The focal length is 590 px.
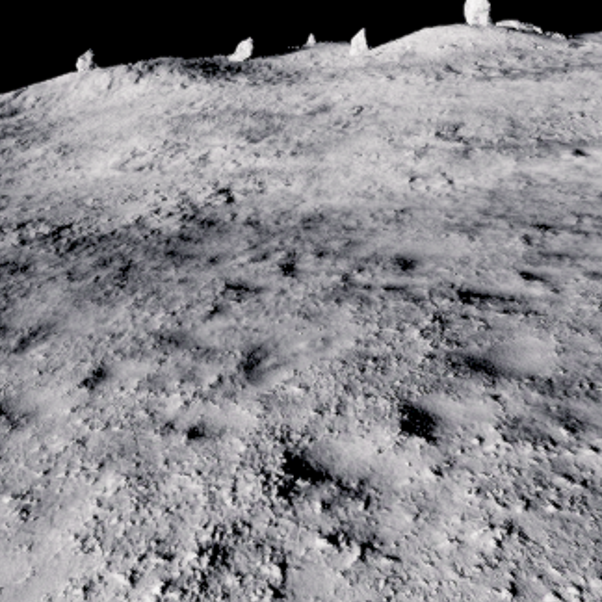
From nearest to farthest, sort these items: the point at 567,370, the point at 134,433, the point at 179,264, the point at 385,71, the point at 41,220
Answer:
the point at 567,370
the point at 134,433
the point at 179,264
the point at 41,220
the point at 385,71

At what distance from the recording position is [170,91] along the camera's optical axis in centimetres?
6178

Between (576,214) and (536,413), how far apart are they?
8014mm

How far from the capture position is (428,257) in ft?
32.8

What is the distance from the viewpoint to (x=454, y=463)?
166 inches

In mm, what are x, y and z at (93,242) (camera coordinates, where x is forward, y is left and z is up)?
(16223, 5239, 1432)

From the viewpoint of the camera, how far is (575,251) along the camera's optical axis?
8914mm

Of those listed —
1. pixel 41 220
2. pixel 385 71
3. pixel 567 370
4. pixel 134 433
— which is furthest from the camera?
pixel 385 71

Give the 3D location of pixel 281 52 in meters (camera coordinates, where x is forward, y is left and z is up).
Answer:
(77.19, 1.97, 30.30)

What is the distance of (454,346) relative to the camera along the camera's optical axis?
6.22m

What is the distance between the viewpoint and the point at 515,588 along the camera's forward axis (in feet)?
9.94

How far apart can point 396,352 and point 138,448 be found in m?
2.77

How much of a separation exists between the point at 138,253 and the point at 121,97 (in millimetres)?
55027

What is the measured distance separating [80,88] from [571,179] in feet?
213

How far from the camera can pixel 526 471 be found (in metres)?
3.97

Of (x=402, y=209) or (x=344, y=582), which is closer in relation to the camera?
(x=344, y=582)

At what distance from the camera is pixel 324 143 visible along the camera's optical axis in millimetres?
28303

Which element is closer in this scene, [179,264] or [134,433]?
[134,433]

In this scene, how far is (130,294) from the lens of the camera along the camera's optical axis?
10627mm

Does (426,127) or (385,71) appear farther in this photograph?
(385,71)

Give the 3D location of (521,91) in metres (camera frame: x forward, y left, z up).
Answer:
(30.16, -11.27, 10.55)

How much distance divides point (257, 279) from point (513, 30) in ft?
167

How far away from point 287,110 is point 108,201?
19444 mm
